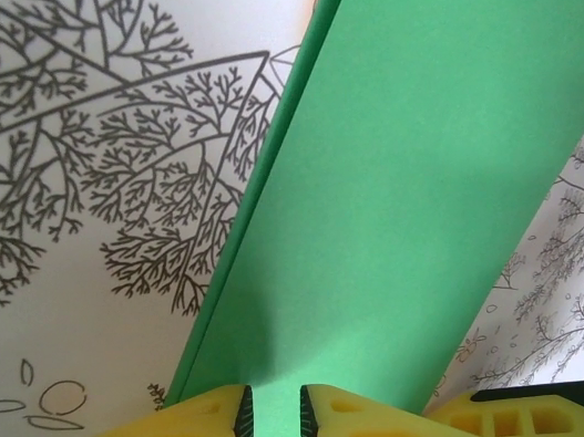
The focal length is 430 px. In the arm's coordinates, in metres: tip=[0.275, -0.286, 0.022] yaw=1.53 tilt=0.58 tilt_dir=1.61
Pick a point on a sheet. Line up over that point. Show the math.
Sheet: pixel (409, 200)
Going straight down, the gripper lands at: (262, 387)
Error right in the picture: about 0.040 m
Error up in the picture: about 0.038 m
Picture right, in the arm's axes = (cos(yaw), sin(yaw)) = (cos(1.53), sin(1.53)) = (0.041, 0.999)
Picture up, in the arm's axes = (-sin(yaw), cos(yaw)) = (-0.999, 0.041)
Move = error right * picture right + error up * picture up = 0.040 * (0.041, 0.999) + 0.038 * (-0.999, 0.041) = (-0.036, 0.042) m
Goal = tip + move = (0.275, -0.286) + (-0.036, 0.042) = (0.239, -0.244) m
Distance to move = sqrt((-0.036)^2 + 0.042^2) = 0.055 m
Lined up to begin with (within 0.02 m)? 0.055 >= 0.02, so no
